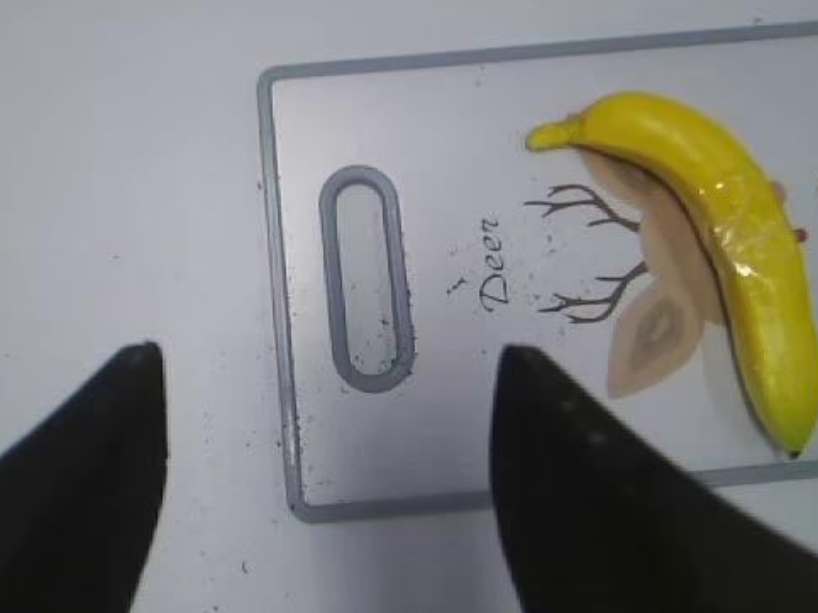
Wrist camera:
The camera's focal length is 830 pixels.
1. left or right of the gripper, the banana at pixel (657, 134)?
The side of the gripper that the banana at pixel (657, 134) is on is the right.
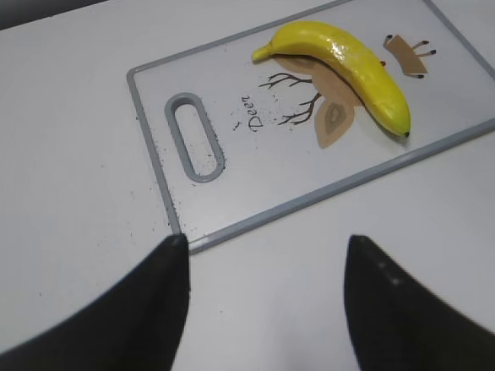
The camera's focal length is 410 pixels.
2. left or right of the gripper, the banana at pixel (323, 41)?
The side of the gripper that the banana at pixel (323, 41) is on is the right.
